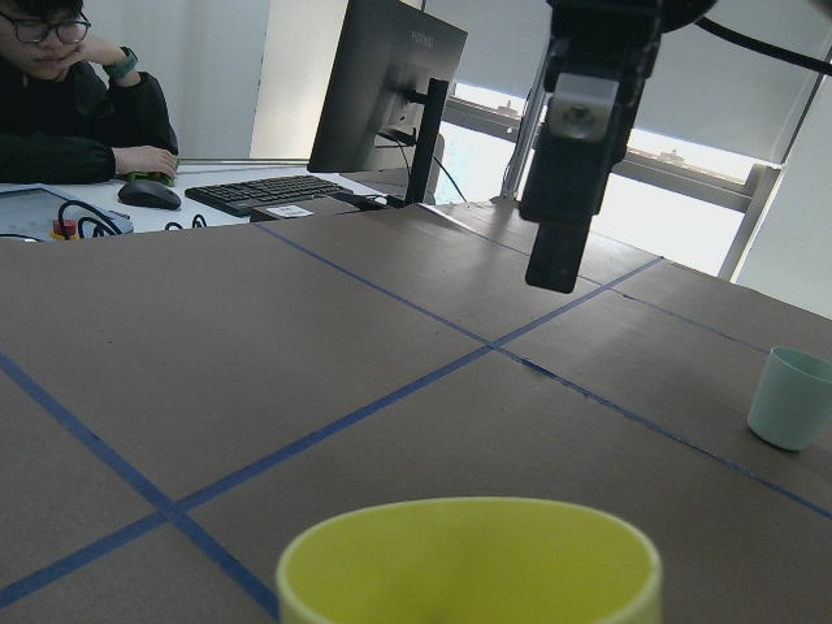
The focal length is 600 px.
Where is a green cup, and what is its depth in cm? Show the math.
Pixel: (789, 412)
Endpoints: (779, 445), (811, 355)
Size in pixels = √((811 − 779)² + (445 − 355)²) = 96 px
Real size ≈ 10.0 cm
Distance = focal length × real size / size in pixels = 600 × 10.0 / 96 = 62.5 cm
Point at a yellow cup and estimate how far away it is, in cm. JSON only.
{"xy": [437, 559], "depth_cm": 15.1}
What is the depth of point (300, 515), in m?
0.368
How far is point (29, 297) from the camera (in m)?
0.523
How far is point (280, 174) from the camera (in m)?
1.501
